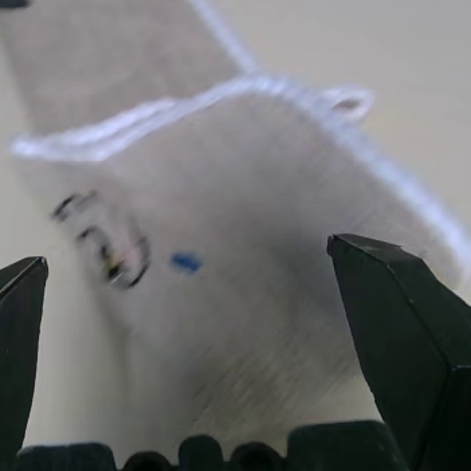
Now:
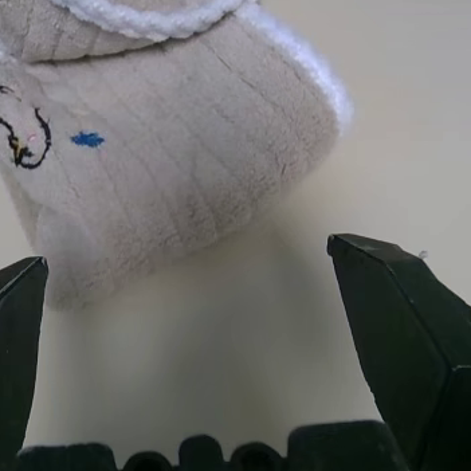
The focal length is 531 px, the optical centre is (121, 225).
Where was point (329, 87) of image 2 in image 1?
hidden
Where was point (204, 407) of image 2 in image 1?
out of view
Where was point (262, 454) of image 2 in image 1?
on the gripper
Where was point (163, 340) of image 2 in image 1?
out of view
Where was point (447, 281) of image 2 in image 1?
out of view
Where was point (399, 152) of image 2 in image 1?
hidden
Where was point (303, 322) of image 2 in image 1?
out of view
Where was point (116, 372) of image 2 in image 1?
out of view
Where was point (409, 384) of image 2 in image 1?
on the gripper
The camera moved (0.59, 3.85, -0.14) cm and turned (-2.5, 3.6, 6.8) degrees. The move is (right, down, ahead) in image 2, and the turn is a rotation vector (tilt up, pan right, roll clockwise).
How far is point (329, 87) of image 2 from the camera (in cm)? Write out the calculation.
In image 1: hidden, so can't triangulate
Depth ≈ 17.7 cm
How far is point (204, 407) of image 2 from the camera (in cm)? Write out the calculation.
In image 1: out of view, so can't triangulate
Depth ≈ 15.5 cm
